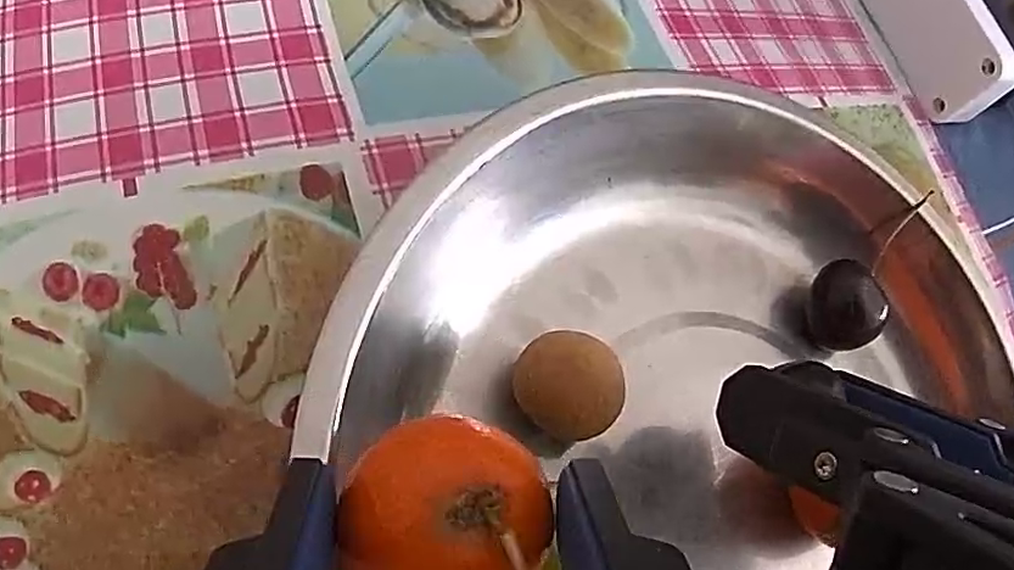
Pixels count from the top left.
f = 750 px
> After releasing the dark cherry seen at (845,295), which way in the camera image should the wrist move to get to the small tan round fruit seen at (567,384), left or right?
left
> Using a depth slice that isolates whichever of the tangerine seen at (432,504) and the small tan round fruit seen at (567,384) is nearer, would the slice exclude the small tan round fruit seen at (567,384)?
yes
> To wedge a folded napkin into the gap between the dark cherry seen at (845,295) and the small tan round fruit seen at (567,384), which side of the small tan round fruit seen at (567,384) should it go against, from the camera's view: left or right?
right
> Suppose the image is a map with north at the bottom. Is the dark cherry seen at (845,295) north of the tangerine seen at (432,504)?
no
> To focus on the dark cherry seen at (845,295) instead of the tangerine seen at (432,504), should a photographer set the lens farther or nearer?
farther
